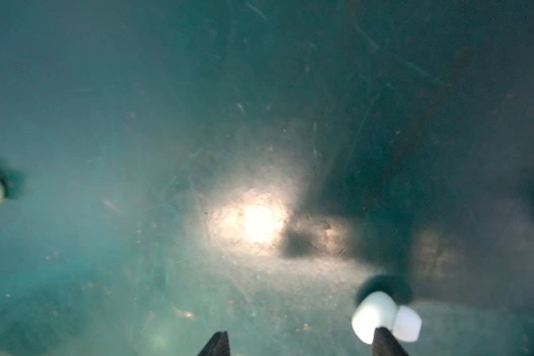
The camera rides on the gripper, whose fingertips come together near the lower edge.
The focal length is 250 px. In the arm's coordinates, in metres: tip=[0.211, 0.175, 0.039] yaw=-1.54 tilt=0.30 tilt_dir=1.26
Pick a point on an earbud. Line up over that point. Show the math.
Earbud: pixel (385, 316)
Where the gripper would land: (318, 295)
Error right in the picture ~ 0.029 m
Error up in the picture ~ 0.008 m (as if seen from straight overhead; perspective puts the point's pixel below the landing spot)
Picture right, in the arm's axes = (cos(yaw), sin(yaw)) = (cos(-1.54), sin(-1.54)) = (0.031, -1.000)
Picture up, in the arm's axes = (-sin(yaw), cos(yaw)) = (1.000, 0.031)
Move = error right * picture right + error up * picture up = 0.029 * (0.031, -1.000) + 0.008 * (1.000, 0.031) = (0.009, -0.029) m
Goal = tip + move = (0.211, 0.175) + (0.009, -0.029) = (0.220, 0.146) m
Distance to move = sqrt(0.009**2 + (-0.029)**2) = 0.030 m
Already lined up (within 0.02 m)? 0.030 >= 0.02, so no
